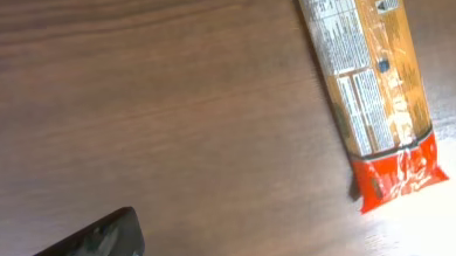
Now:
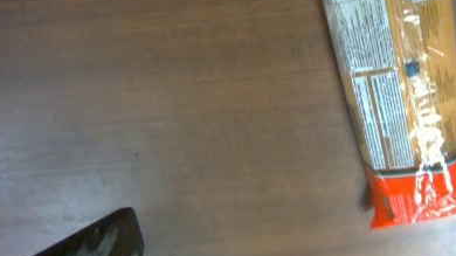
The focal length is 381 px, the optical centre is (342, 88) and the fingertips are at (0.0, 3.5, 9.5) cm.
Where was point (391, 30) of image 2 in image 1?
[365, 36]
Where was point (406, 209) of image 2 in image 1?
[392, 186]
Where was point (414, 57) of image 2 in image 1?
[384, 56]
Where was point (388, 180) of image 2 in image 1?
[374, 163]
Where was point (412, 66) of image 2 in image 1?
[383, 63]
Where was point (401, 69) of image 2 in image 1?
[376, 66]
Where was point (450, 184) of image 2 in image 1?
[424, 158]
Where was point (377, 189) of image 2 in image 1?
[364, 175]
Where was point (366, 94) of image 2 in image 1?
[350, 90]
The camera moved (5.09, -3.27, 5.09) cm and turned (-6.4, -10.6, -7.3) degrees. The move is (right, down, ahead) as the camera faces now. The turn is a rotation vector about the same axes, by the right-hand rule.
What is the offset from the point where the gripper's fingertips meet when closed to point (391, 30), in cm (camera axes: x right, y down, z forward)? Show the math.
In image 1: (365, 36)
Lens distortion: small
With the camera's turn undone = (365, 36) rotated by (6.4, 10.6, 7.3) degrees = (448, -2)
Parallax in x = 448 - 391 = 57 px
Pixels from centre = 448 - 342 = 106 px
Depth = (focal length * move right - pixels from centre * move ahead) / parallax = (381 * 5.09 - 106 * 5.09) / 57 = (1939.29 - 539.54) / 57 = 1399.75 / 57 = 24.6 cm
Right of the camera = (x - centre x) * depth / focal length = (391 - 342) * 24.6 / 381 = 3.2 cm
Down from the camera = (y - centre y) * depth / focal length = (30 - 88) * 24.6 / 381 = -3.7 cm
From the fingertips = (right, down, depth) - fingertips = (3.2, -3.7, 24.6) - (0.0, 3.5, 9.5) = (3.2, -7.2, 15.1) cm
Would the fingertips close on that exact spot? no
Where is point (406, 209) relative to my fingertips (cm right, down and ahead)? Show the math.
In image 1: (392, 186)
Lens distortion: small
With the camera's turn undone = (392, 186) rotated by (6.4, 10.6, 7.3) degrees = (454, 155)
Parallax in y = 155 - 209 = -54 px
Pixels from centre = 155 - 88 = 67 px
Depth = (focal length * move down - pixels from centre * move ahead) / parallax = (381 * (-3.27) - 67 * 5.09) / (-54) = (-1245.87 - 341.03) / (-54) = -1586.9 / (-54) = 29.4 cm
Right of the camera = (x - centre x) * depth / focal length = (406 - 342) * 29.4 / 381 = 4.9 cm
Down from the camera = (y - centre y) * depth / focal length = (209 - 88) * 29.4 / 381 = 9.3 cm
From the fingertips = (right, down, depth) - fingertips = (4.9, 9.3, 29.4) - (0.0, 3.5, 9.5) = (4.9, 5.8, 19.9) cm
Would the fingertips close on that exact spot? no
